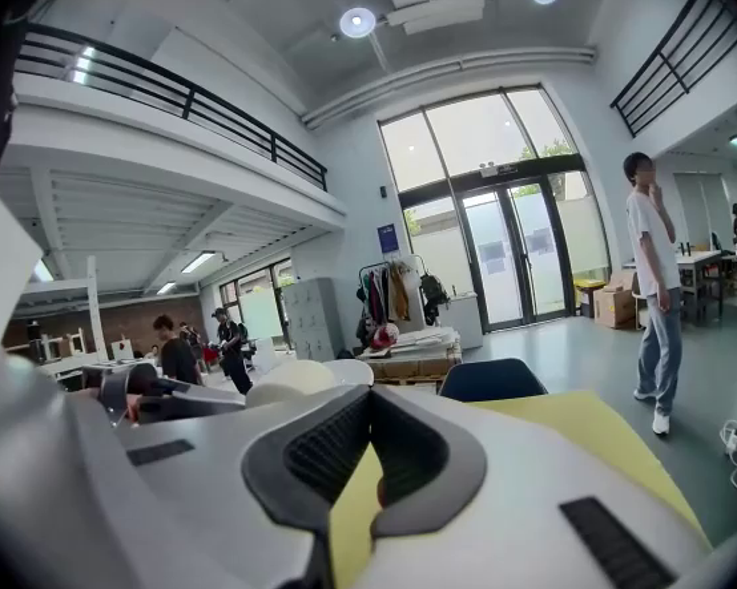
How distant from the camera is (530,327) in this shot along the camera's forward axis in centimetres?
269.9

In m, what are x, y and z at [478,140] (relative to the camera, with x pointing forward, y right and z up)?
(2.769, 1.952, 2.774)

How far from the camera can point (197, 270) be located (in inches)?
168.86

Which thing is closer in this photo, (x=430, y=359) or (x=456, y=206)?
(x=430, y=359)

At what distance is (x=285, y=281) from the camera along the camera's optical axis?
4.500 m

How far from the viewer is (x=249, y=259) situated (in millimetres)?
4391

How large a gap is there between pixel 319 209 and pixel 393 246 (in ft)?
4.305

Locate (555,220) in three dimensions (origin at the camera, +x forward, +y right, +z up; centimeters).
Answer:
(244.2, 307.5, 122.5)

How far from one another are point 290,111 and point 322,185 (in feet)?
5.641

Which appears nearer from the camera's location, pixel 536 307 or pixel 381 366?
pixel 381 366

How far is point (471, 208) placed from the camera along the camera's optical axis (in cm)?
300.5

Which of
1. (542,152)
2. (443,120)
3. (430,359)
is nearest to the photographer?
(430,359)

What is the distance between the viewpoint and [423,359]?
2038 millimetres

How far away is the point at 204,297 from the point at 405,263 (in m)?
6.133

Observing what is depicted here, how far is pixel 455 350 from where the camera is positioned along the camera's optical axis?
207.0 cm

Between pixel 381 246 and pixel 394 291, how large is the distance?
96.8 cm

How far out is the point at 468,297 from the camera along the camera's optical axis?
269.2 centimetres

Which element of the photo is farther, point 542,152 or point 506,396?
point 542,152

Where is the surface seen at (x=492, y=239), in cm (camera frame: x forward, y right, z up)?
(293.2, 206.1, 90.5)

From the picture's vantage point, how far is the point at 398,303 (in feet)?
9.011

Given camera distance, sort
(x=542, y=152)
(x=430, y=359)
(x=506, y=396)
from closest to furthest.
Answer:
1. (x=506, y=396)
2. (x=430, y=359)
3. (x=542, y=152)

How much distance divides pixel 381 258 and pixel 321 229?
130.7 centimetres

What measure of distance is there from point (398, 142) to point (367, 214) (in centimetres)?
164.9
